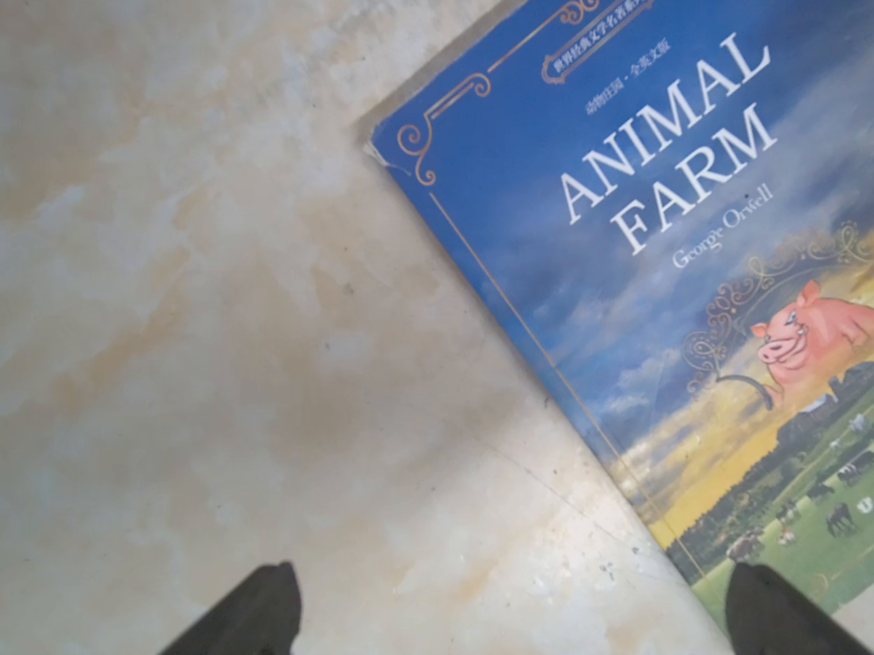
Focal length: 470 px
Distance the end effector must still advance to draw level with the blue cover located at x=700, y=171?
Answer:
Estimated 8.4 cm.
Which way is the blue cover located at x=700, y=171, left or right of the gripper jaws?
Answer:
Right!
